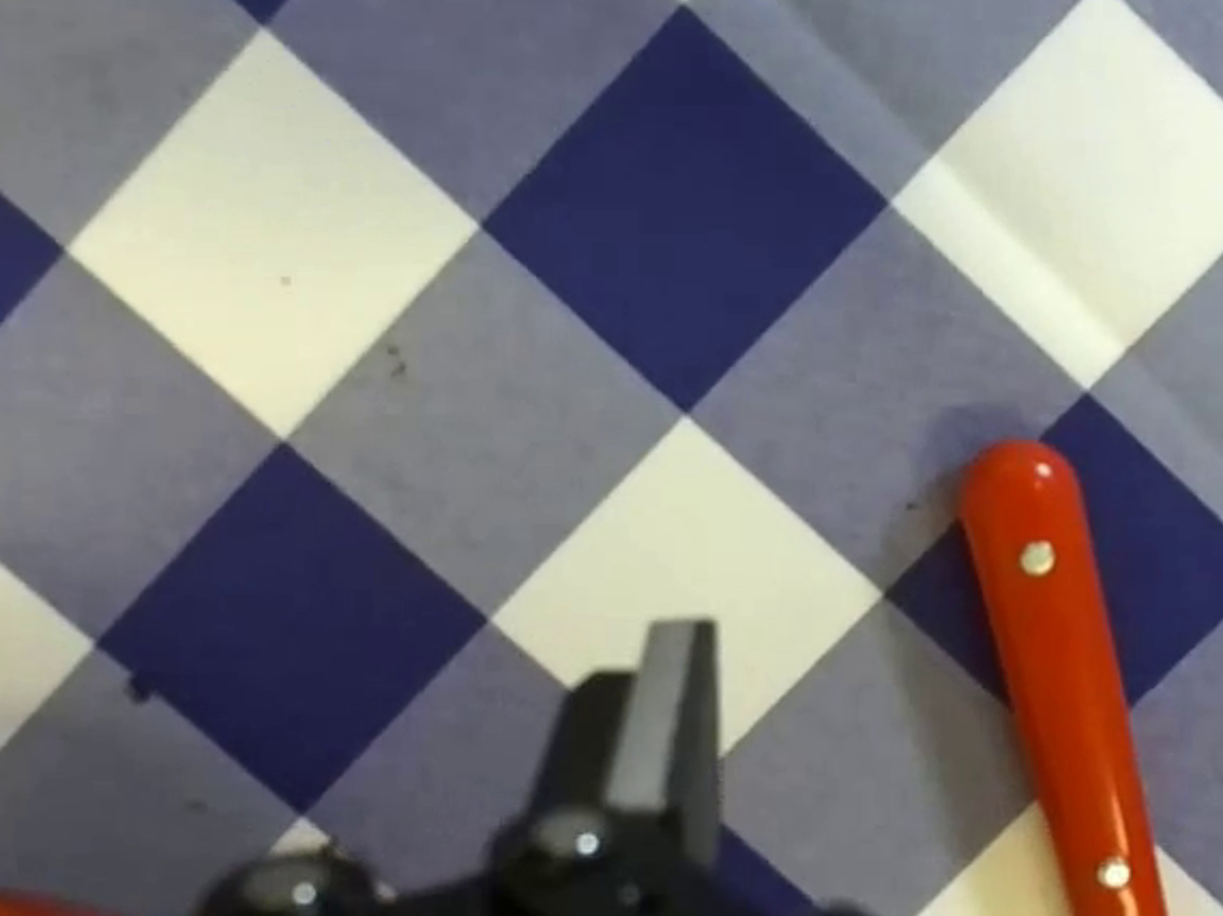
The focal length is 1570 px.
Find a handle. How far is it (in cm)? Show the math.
Position in the image: (1022, 503)
Edge pixels: (1024, 744), (1128, 718)
Size in the image = √((1128 - 1024)² + (744 - 718)²) = 107 px
Real size ≈ 1.6 cm
Distance from the camera = focal length × real size / size in the image = 1570 × 1.6 / 107 = 23.5 cm
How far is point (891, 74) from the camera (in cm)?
23.2
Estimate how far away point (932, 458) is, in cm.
24.1
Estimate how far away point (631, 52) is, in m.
0.231
